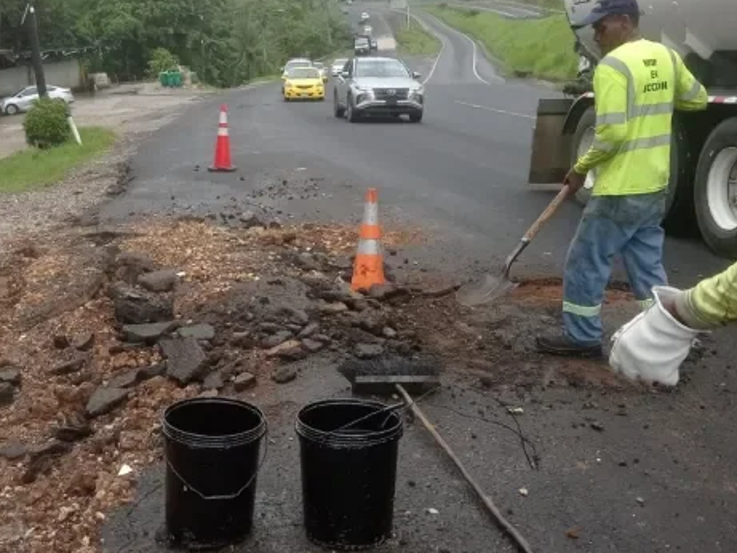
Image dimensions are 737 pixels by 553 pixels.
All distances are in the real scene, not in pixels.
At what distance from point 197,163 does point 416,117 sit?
8.89m

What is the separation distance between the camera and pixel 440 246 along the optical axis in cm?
856

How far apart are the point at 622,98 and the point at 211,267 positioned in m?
3.57

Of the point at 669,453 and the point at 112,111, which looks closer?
the point at 669,453

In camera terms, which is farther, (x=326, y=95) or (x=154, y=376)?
(x=326, y=95)

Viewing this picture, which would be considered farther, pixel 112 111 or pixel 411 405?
pixel 112 111

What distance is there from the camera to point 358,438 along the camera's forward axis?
335 cm

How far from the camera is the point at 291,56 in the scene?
77480 mm

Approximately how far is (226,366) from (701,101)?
10.6 feet

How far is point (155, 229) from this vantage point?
9.07 metres

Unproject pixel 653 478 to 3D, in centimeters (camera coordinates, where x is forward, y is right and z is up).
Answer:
(402, 127, -90)

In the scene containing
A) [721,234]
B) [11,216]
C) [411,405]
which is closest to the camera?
[411,405]

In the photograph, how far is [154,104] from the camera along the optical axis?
118 ft

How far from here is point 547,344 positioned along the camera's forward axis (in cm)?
542

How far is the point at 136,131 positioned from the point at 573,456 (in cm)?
2023

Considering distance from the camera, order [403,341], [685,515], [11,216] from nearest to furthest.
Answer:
[685,515]
[403,341]
[11,216]

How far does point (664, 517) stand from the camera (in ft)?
12.1

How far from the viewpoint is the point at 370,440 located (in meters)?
3.35

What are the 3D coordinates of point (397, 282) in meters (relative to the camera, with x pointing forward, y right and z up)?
(7.22, 0.23, -0.04)

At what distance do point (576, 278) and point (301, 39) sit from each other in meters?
76.5

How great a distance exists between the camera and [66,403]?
201 inches

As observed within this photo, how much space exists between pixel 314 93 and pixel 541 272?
26.1 m

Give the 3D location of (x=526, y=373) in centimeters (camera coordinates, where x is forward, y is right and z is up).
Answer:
(521, 91, -56)
